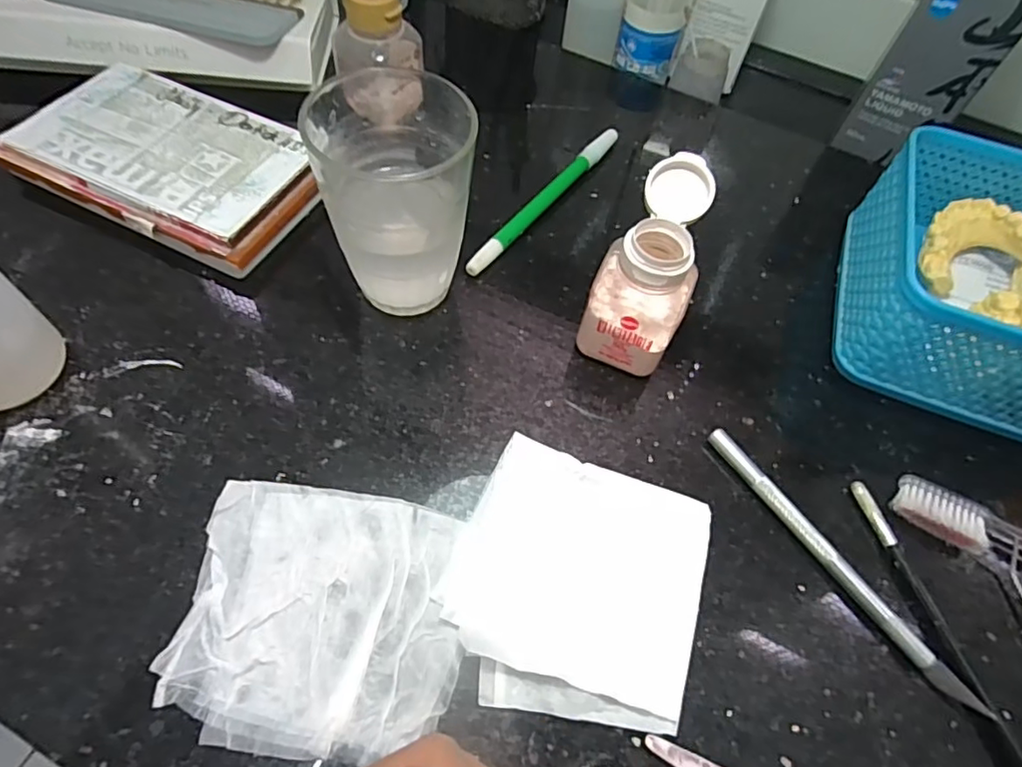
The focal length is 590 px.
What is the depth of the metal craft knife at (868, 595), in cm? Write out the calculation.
Edge pixels: (710, 433), (974, 710)
Actual size across the view ≈ 15.7 cm
Apparent size = √((974 − 710)² + (710 − 433)²) = 383 px
Depth = focal length × actual size ÷ apparent size = 590 × 15.7 ÷ 383 = 24.2 cm
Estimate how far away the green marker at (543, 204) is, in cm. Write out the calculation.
Edge pixels: (467, 273), (616, 131)
Actual size across the view ≈ 11.8 cm
Apparent size = √((616 − 467)² + (273 − 131)²) = 206 px
Depth = focal length × actual size ÷ apparent size = 590 × 11.8 ÷ 206 = 33.8 cm
